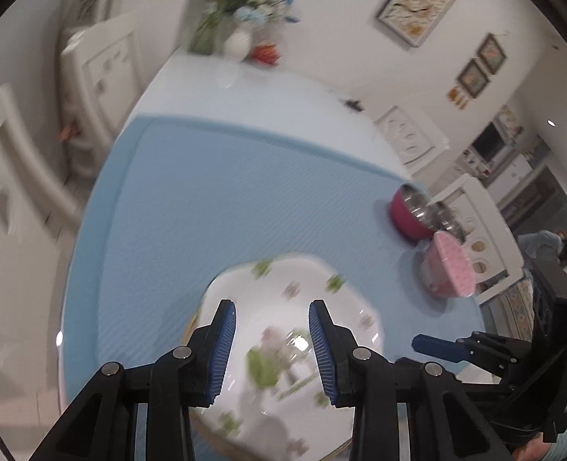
what is distance of pixel (83, 337) to the camera
[cm] No need to be exact.
=> I'd estimate 14 centimeters.
Going by depth from the camera, is pixel (343, 129) the nearer one relative to pixel (136, 200)? (yes/no)
=> No
Estimate depth: pixel (396, 145). [cm] No need to be exact.
=> Pixel (396, 145) sits about 86 centimeters away.
